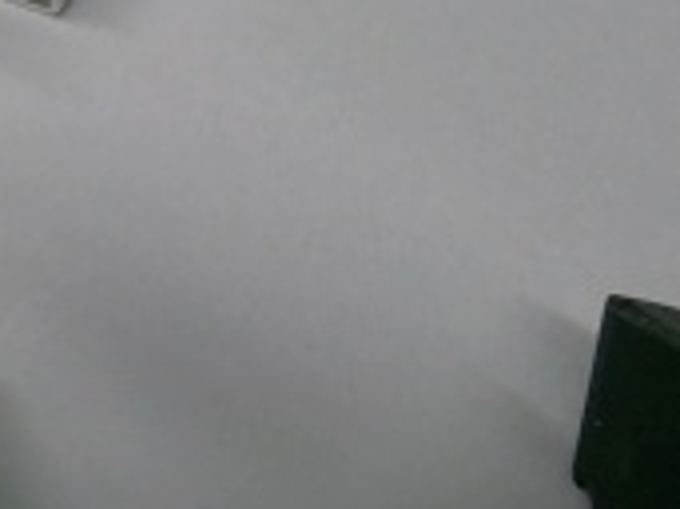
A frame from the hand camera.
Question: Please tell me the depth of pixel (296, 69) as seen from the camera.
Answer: About 132 mm from the camera.

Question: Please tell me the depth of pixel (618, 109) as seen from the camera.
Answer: About 138 mm from the camera.

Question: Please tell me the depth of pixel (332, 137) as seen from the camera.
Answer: About 127 mm from the camera.

